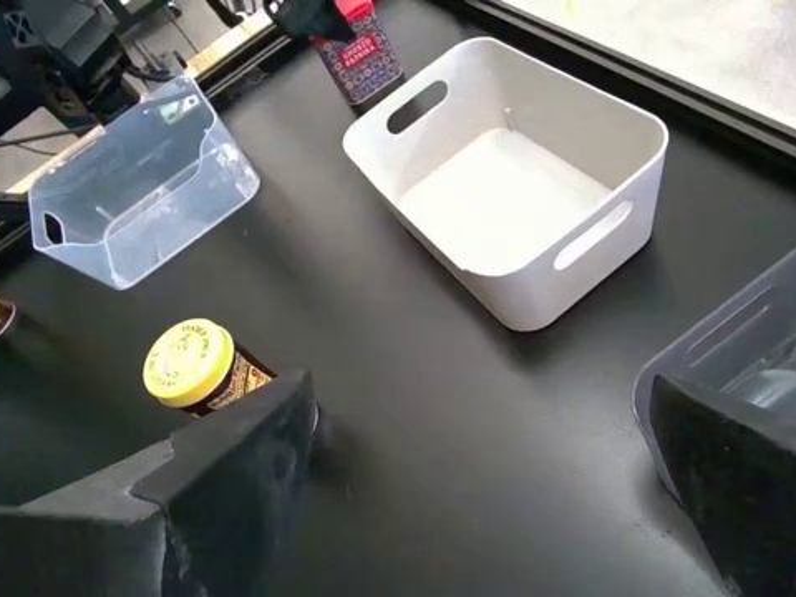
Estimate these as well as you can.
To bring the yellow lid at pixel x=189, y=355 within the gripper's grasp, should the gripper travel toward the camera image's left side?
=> yes
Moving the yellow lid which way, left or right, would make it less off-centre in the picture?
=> right
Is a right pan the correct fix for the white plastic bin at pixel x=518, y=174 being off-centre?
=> yes
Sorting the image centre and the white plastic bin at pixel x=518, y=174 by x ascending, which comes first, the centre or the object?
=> the centre
